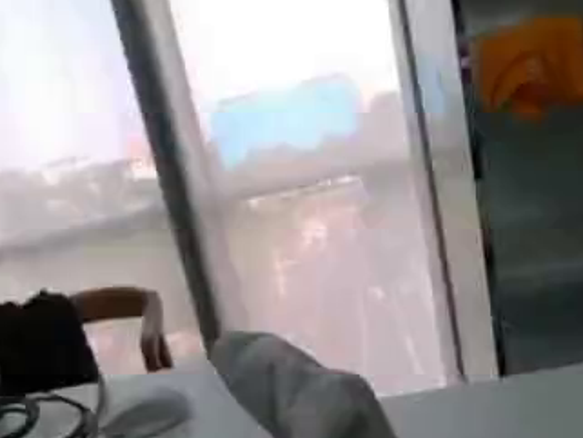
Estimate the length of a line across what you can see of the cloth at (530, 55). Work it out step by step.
True size ≈ 14.8 cm
Edge pixels: (522, 23), (544, 110)
Size in pixels = √((544 - 522)² + (110 - 23)²) = 90 px
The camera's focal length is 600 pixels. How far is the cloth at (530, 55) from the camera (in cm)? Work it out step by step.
Distance = focal length · true size / size in pixels = 600 · 14.8 / 90 = 98.7 cm
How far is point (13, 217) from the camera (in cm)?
185.9
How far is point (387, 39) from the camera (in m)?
1.55
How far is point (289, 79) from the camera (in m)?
1.62
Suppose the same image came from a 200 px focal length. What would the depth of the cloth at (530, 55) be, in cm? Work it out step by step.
Distance = focal length · true size / size in pixels = 200 · 14.8 / 90 = 32.9 cm
